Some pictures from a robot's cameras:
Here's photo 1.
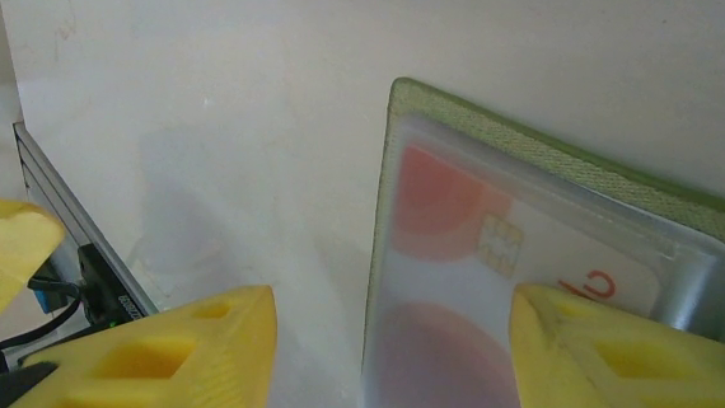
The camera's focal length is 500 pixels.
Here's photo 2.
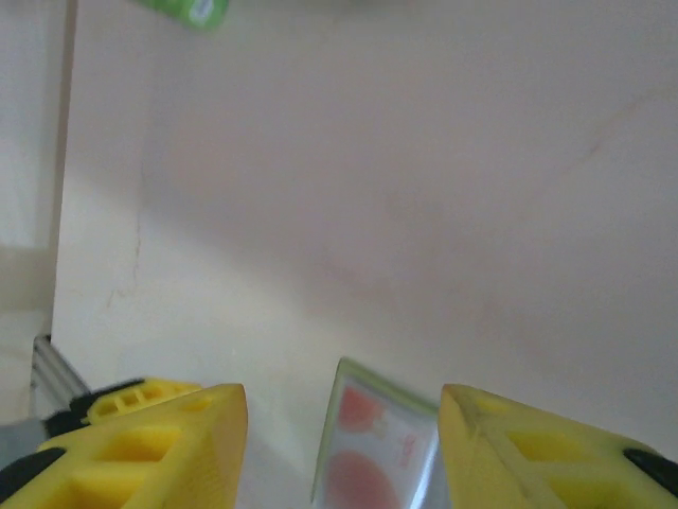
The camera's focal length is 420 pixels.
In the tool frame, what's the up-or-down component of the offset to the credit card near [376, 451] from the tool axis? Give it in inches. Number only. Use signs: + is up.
-4.9
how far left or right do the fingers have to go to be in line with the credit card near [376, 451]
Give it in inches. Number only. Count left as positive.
-0.8
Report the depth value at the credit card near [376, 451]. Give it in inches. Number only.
8.9
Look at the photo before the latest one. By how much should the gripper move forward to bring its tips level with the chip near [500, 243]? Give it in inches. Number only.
0.2
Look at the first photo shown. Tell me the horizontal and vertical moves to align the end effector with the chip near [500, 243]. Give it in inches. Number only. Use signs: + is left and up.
(-0.8, 0.4)
